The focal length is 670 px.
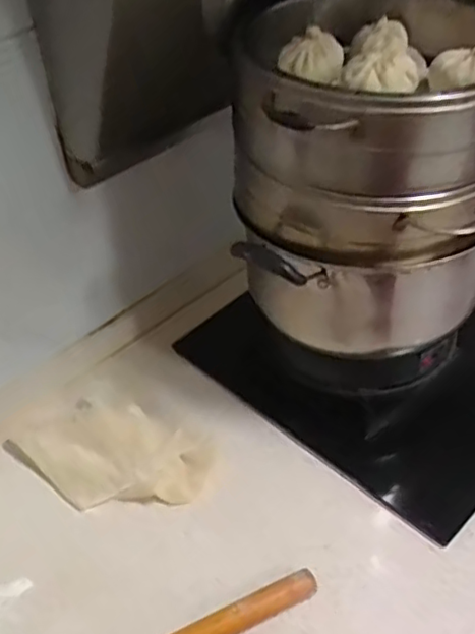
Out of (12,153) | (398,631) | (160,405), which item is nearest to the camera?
(398,631)

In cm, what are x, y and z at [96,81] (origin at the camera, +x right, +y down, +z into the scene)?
(-13.1, -21.7, 63.4)

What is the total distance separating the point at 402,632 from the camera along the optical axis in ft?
2.10

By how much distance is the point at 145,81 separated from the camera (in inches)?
28.42

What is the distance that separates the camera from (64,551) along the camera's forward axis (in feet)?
2.36

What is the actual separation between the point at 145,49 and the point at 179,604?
0.57 metres

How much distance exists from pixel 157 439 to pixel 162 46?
43.1 centimetres

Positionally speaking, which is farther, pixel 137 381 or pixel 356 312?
pixel 137 381

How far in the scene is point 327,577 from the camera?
680mm

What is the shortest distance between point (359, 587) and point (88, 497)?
31.9cm

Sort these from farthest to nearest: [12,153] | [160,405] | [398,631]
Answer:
[160,405]
[12,153]
[398,631]

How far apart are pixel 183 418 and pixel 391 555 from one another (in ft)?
1.00

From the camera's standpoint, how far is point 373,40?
690mm

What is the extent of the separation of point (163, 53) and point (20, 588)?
58.1 cm

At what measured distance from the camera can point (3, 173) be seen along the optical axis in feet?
2.47

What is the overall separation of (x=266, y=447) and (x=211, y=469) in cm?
7.8

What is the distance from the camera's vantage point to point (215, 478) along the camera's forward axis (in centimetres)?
76.5

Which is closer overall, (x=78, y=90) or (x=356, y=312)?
(x=78, y=90)

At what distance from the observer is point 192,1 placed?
2.290ft

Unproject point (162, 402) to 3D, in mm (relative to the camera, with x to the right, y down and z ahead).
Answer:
(-100, 113, 877)

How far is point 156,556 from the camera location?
2.334 feet

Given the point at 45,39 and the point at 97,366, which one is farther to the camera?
the point at 97,366

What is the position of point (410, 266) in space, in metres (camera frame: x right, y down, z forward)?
(0.164, -0.048, 0.638)
